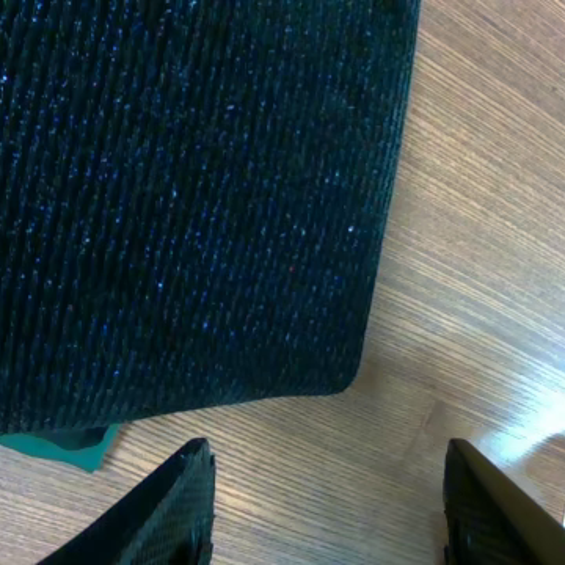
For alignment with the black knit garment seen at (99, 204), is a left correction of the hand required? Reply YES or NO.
YES
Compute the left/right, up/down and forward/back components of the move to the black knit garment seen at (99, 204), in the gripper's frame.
1.9 in to the left, 1.6 in up, 1.3 in forward
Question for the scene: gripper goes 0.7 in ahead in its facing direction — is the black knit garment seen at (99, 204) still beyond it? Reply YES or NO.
YES
